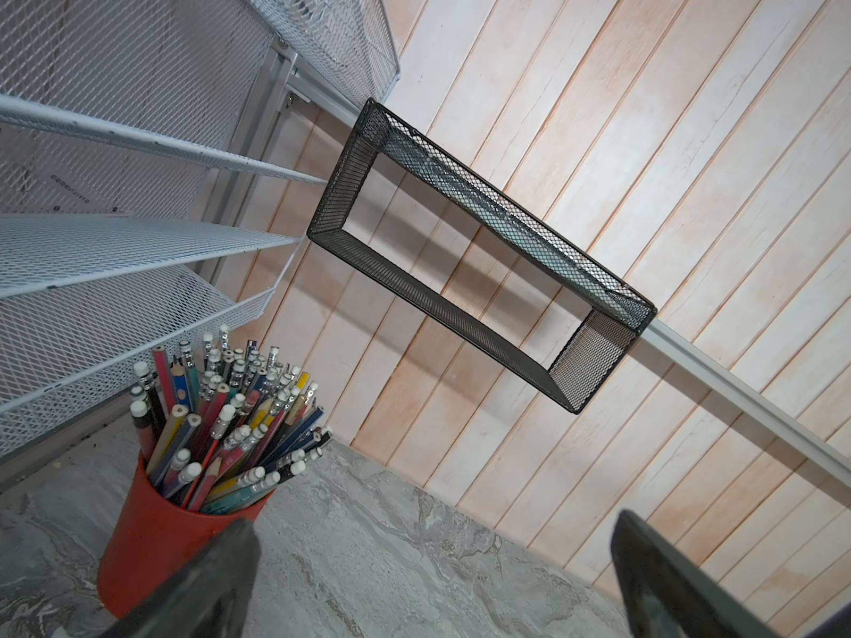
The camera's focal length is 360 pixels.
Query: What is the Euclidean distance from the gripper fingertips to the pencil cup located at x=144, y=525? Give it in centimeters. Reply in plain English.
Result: The pencil cup located at x=144, y=525 lies roughly 23.7 cm from the fingertips.
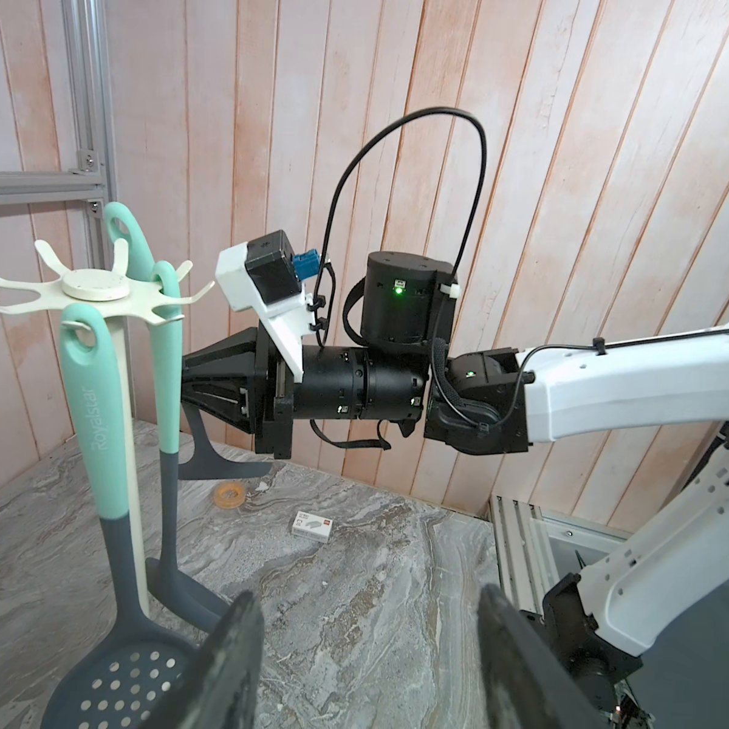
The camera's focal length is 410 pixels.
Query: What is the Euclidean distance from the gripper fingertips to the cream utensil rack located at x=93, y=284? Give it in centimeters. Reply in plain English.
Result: The cream utensil rack located at x=93, y=284 lies roughly 18.2 cm from the fingertips.
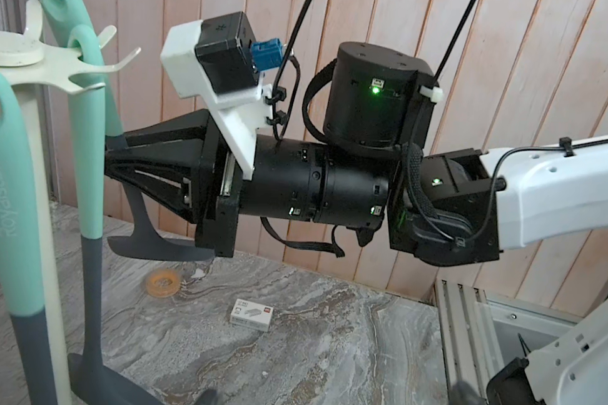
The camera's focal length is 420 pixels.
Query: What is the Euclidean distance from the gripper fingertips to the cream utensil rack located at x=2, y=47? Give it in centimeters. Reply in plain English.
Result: The cream utensil rack located at x=2, y=47 lies roughly 18.6 cm from the fingertips.
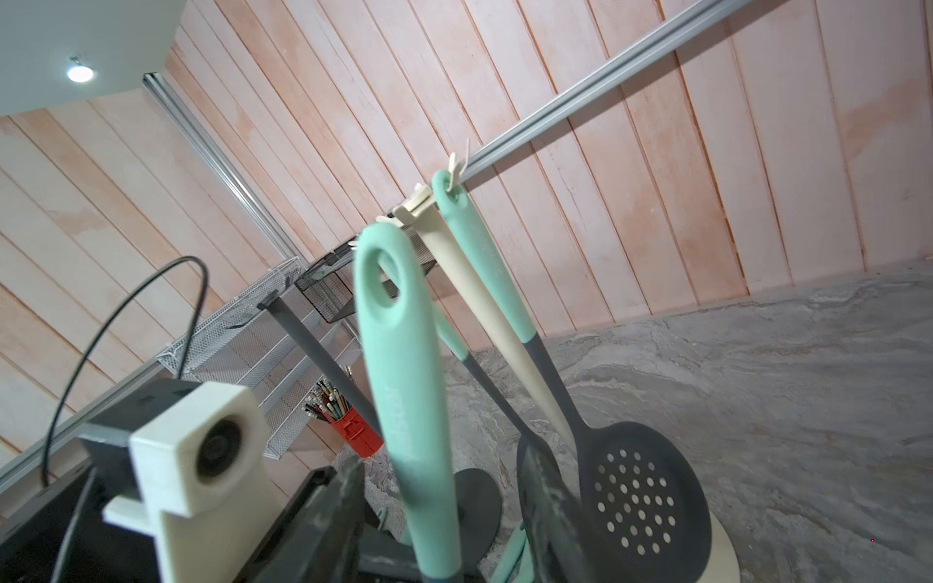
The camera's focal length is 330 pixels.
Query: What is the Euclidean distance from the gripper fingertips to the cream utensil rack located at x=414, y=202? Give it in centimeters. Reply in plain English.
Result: The cream utensil rack located at x=414, y=202 lies roughly 15.3 cm from the fingertips.
